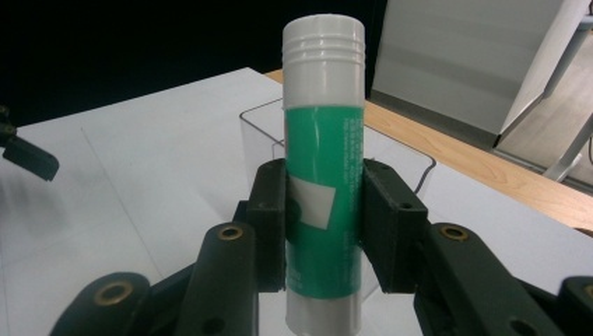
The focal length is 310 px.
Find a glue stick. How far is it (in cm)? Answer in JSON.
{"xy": [323, 37], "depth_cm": 8.6}
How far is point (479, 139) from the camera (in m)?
1.56
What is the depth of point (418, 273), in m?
0.07
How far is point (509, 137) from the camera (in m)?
1.58
